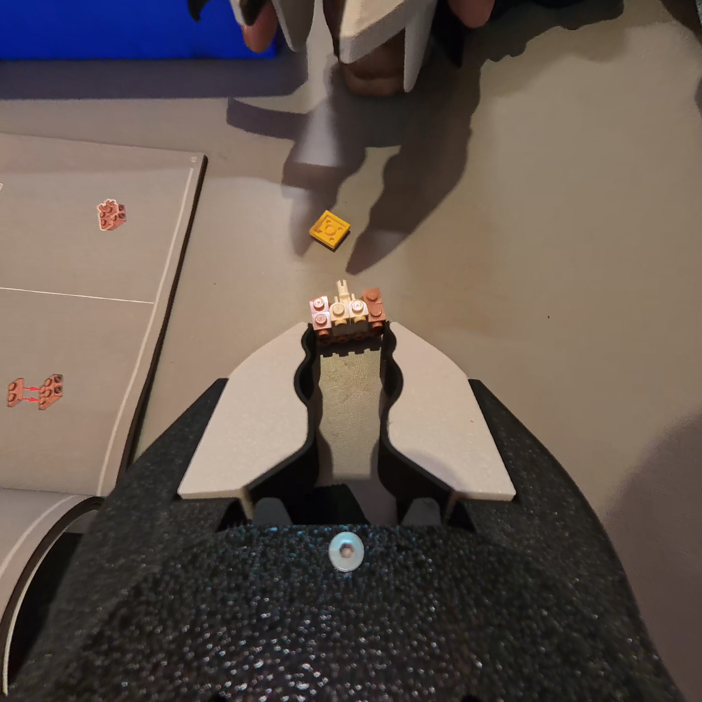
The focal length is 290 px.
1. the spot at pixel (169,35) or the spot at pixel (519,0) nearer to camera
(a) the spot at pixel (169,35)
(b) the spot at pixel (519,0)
(a)
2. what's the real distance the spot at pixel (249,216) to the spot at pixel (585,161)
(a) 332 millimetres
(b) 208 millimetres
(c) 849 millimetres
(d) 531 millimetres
(b)
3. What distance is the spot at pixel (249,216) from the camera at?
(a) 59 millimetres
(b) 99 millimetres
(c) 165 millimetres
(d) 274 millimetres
(c)
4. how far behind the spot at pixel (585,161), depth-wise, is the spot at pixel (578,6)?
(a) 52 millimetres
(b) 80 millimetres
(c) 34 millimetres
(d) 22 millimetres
(c)
